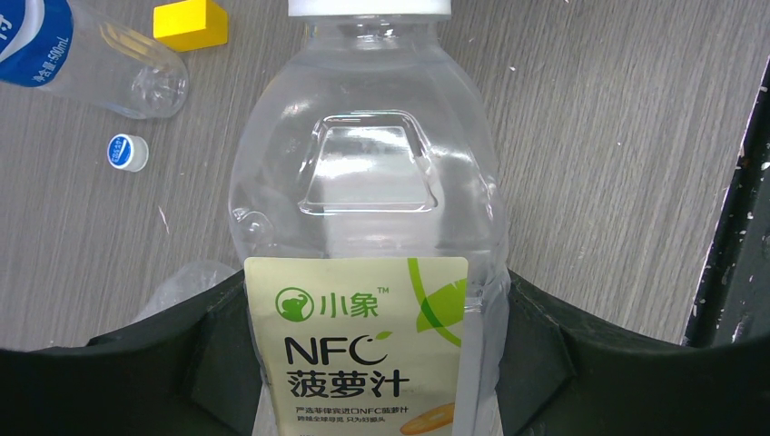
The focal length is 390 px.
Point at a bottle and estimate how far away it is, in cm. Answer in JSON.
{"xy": [73, 54], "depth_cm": 23.1}
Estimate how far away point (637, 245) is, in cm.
22.3
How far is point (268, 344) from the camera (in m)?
0.096
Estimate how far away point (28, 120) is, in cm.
37.9
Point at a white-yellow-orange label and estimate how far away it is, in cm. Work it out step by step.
Position in the image: (357, 318)
Endpoints: (258, 346), (459, 346)
Size in pixels = 459 − 258 = 201 px
True size ≈ 5.0 cm
Distance = focal length × true size / size in pixels = 390 × 5.0 / 201 = 9.7 cm
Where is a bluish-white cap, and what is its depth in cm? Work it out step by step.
Position in the image: (126, 149)
Endpoints: (108, 149), (148, 157)
Size in pixels = √((148 − 108)² + (157 − 149)²) = 41 px
True size ≈ 3.2 cm
Distance = focal length × true size / size in pixels = 390 × 3.2 / 41 = 30.4 cm
